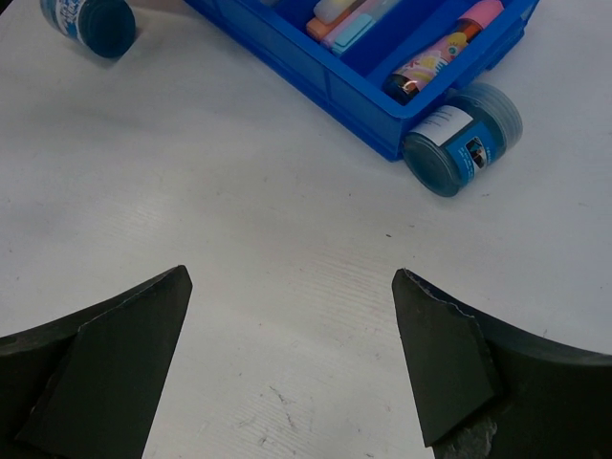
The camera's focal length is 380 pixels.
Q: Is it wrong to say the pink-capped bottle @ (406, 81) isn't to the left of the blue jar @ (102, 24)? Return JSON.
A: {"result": "no"}
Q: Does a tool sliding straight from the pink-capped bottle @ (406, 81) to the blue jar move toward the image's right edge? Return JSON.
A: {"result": "no"}
